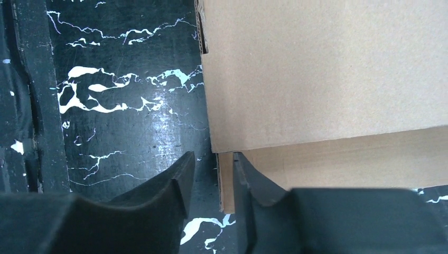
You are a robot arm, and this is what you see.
<question>Is the separation between the box located at 325,73 and the tool tip below 43 millimetres? (yes/no)</question>
<answer>No</answer>
